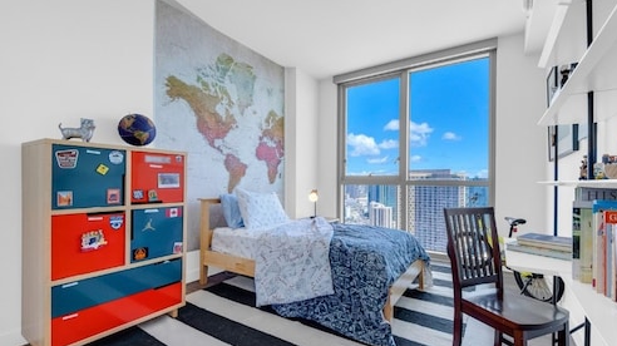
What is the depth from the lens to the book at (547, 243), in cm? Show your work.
Opposite edges: (516, 239), (572, 245)
Physical size parallel to the image plane ≈ 28.8 cm
Apparent size = √((572 - 516)² + (245 - 239)²) = 56 px
Focal length ≈ 300 px
Depth = focal length · physical size / apparent size = 300 · 28.8 / 56 = 154.3 cm
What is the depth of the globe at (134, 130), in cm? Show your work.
Opposite edges: (117, 130), (156, 130)
Physical size parallel to the image plane ≈ 29.8 cm
Apparent size = 156 - 117 = 39 px
Depth = focal length · physical size / apparent size = 300 · 29.8 / 39 = 229.2 cm
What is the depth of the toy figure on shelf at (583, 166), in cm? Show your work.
Opposite edges: (584, 155), (582, 180)
Physical size parallel to the image plane ≈ 13.6 cm
Apparent size = √((584 - 582)² + (180 - 155)²) = 25 px
Depth = focal length · physical size / apparent size = 300 · 13.6 / 25 = 163.2 cm
